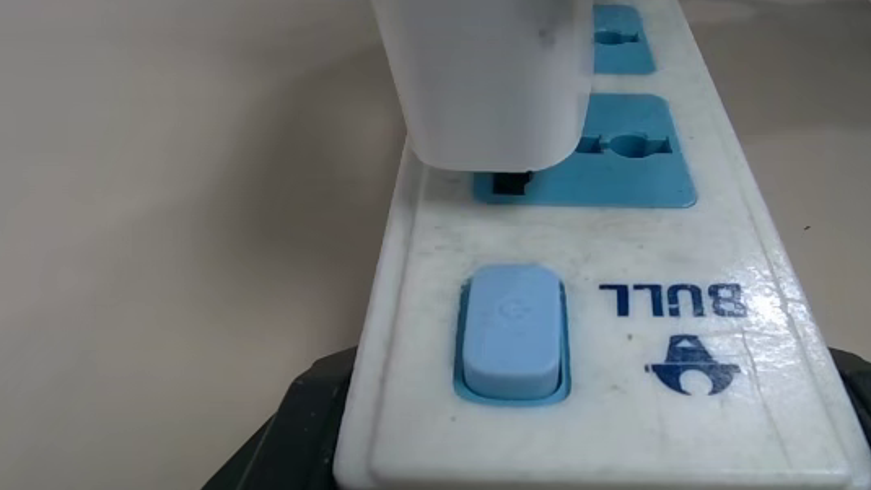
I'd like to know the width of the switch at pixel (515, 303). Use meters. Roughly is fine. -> 0.01m wide.
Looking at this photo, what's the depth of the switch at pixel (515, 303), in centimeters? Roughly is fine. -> 8cm from the camera.
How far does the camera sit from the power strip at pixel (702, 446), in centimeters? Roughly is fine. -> It's roughly 7cm from the lens.
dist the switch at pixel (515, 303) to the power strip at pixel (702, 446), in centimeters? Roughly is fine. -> It comes to 3cm.
